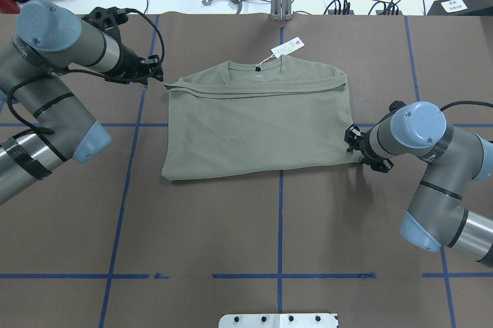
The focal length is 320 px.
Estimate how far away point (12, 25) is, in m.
1.018
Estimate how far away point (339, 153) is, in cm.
84.0
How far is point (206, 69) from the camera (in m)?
0.960
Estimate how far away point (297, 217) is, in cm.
80.5
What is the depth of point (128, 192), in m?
0.824
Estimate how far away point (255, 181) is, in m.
0.841
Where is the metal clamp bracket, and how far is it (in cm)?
(238, 3), 118.9 cm
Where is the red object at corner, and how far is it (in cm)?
(4, 7), 111.9 cm
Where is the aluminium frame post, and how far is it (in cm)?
(280, 10), 99.1 cm
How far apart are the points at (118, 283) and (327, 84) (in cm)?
74.6
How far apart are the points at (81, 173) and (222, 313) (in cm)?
52.0
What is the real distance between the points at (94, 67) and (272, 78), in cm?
47.5
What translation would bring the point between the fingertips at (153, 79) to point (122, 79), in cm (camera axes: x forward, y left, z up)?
-13.5, 1.0, -3.6
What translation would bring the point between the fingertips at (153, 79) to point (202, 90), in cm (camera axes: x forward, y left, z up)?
10.8, -9.5, -0.4
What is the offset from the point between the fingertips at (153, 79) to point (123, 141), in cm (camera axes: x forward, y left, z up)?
6.1, 10.7, -15.5
